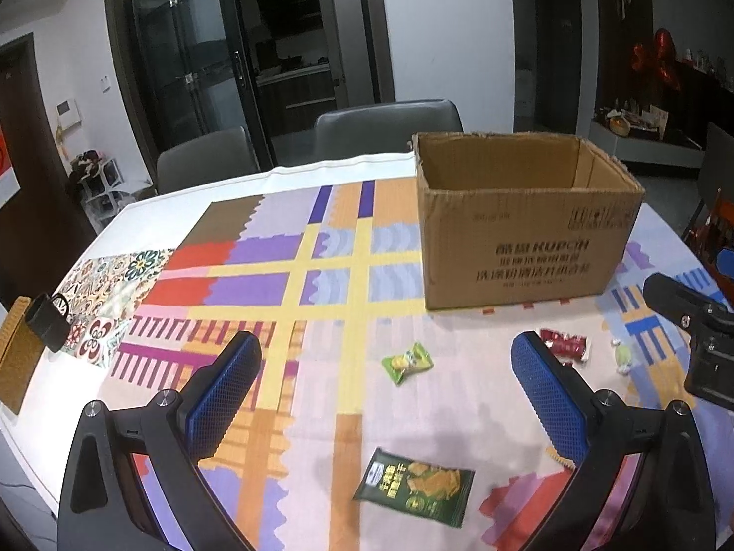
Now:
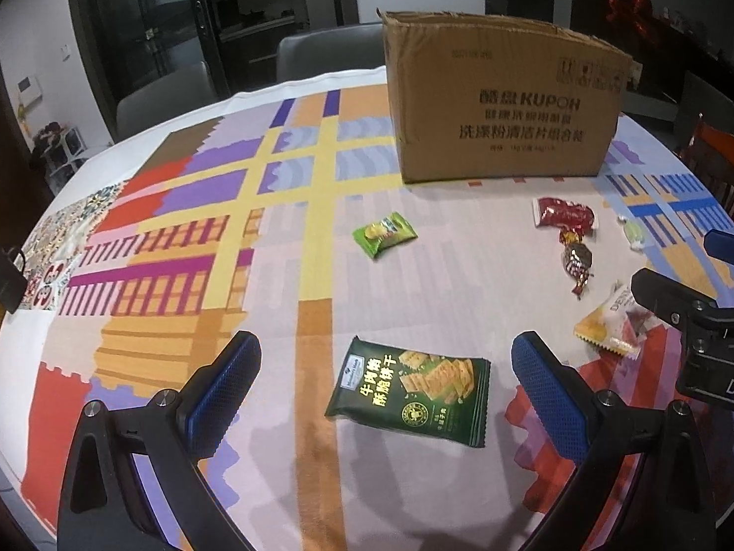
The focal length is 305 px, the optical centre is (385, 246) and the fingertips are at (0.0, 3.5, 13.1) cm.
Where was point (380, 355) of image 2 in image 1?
[395, 463]
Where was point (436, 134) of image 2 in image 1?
[456, 277]
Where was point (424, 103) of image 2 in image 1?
[447, 257]
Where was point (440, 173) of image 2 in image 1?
[458, 303]
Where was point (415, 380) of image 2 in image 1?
[418, 482]
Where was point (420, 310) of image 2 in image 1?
[428, 431]
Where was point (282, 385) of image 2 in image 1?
[322, 476]
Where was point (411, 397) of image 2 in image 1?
[413, 493]
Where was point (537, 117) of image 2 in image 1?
[548, 260]
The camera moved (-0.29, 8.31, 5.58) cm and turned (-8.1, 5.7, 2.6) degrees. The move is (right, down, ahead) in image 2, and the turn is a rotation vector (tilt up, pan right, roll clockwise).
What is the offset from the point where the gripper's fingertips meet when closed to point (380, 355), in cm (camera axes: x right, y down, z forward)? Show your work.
Same point in image 1: (395, 463)
Lens distortion: too large to triangulate
Depth by eye ≈ 16.8 cm
Right of the camera ≈ -0.3 cm
Down from the camera ≈ 6.3 cm
Offset = (right, down, depth) - fingertips = (-0.3, 6.3, 16.8) - (0.0, 3.5, 13.1) = (-0.3, 2.8, 3.7) cm
Between the fingers? no
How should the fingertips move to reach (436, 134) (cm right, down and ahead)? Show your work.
Same point in image 1: (456, 277)
Lens distortion: too large to triangulate
Depth by eye ≈ 24.9 cm
Right of the camera ≈ 4.4 cm
Down from the camera ≈ -9.7 cm
Offset = (right, down, depth) - fingertips = (4.4, -9.7, 24.9) - (0.0, 3.5, 13.1) = (4.4, -13.2, 11.8) cm
Between the fingers? no
